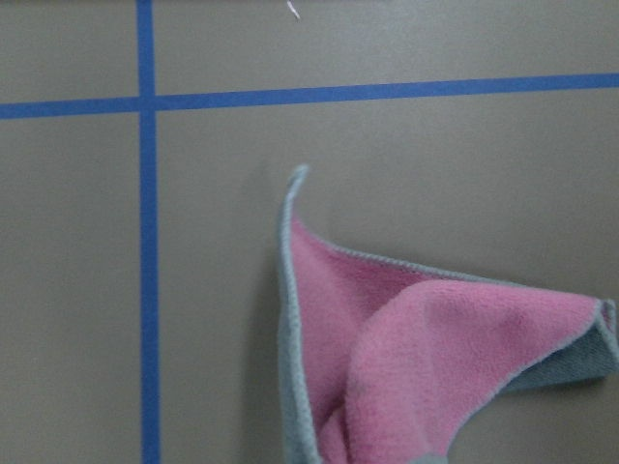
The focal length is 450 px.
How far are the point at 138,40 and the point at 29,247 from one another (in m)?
0.143

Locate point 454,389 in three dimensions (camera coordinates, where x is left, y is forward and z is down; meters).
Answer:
(-0.074, 0.231, 0.082)

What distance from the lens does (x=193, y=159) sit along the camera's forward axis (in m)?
0.270

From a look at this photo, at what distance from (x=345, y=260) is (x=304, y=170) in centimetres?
6.0

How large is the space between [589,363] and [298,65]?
0.807 feet

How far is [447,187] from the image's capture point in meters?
0.272

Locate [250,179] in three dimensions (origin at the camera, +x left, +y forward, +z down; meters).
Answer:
(0.036, 0.269, -0.031)

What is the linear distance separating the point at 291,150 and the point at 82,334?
16.0 cm

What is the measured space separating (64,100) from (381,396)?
25.0 centimetres

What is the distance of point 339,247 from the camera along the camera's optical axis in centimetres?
26.3

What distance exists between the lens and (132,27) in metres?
0.284

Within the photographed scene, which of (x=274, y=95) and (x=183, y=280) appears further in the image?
(x=274, y=95)

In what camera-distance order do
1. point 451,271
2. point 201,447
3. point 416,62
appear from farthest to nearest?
1. point 416,62
2. point 451,271
3. point 201,447

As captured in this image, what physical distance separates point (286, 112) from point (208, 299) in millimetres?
122

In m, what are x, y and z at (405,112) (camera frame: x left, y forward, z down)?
(-0.059, 0.280, -0.074)

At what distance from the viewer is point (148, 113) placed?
274mm

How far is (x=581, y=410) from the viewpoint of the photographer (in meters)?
0.251

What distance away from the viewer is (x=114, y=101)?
0.901ft

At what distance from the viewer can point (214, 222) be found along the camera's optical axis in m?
0.263

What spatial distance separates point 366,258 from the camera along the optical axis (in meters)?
0.261

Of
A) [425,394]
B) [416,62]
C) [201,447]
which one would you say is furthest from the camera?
[416,62]

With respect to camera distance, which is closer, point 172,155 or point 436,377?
point 436,377

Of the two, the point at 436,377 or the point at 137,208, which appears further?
the point at 137,208
